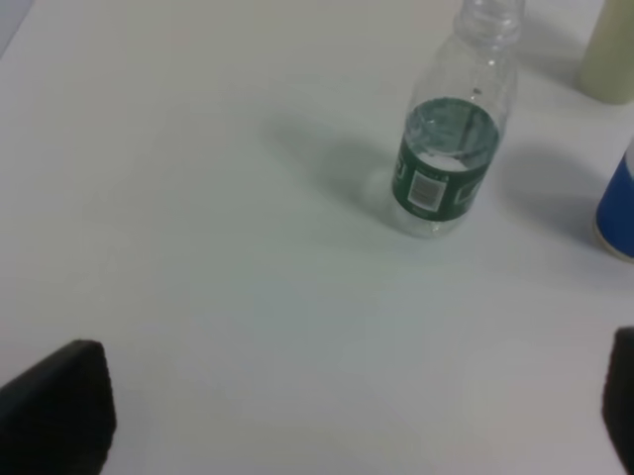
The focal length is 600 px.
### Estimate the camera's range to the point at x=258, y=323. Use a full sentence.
The estimated depth of the point at x=258, y=323 from the camera is 37 cm.

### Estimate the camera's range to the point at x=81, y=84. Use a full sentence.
The estimated depth of the point at x=81, y=84 from the camera is 50 cm.

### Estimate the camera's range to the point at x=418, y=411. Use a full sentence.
The estimated depth of the point at x=418, y=411 from the camera is 33 cm.

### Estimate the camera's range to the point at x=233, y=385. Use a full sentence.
The estimated depth of the point at x=233, y=385 from the camera is 34 cm.

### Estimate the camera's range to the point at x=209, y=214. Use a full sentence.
The estimated depth of the point at x=209, y=214 from the camera is 42 cm.

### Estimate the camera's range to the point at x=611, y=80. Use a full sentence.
The estimated depth of the point at x=611, y=80 from the camera is 49 cm.

